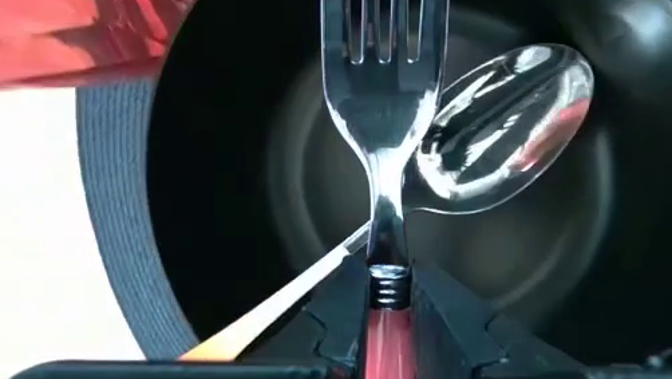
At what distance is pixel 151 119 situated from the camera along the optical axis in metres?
0.16

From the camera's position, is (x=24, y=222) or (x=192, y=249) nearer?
(x=192, y=249)

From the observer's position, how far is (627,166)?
0.14m

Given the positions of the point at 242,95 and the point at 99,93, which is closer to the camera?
the point at 242,95

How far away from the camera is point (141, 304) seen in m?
0.27

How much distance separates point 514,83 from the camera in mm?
145

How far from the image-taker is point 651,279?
142 mm

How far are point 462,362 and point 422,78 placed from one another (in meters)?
0.07

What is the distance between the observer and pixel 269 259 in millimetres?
190

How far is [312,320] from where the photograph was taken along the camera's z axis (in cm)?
7.2

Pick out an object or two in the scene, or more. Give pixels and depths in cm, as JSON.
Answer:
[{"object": "bowl", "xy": [664, 133], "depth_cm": 13.5}, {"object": "spoon", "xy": [502, 129], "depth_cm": 14.8}]

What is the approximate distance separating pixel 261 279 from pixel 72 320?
0.21m

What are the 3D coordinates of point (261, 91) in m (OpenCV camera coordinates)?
(-0.030, -0.040, 0.181)

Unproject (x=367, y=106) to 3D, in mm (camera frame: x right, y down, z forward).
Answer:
(8, -21, 111)

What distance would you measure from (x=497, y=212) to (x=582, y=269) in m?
0.04

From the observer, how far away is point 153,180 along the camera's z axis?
166mm

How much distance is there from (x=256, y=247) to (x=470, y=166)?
9.6 cm

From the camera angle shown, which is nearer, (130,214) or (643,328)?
(643,328)
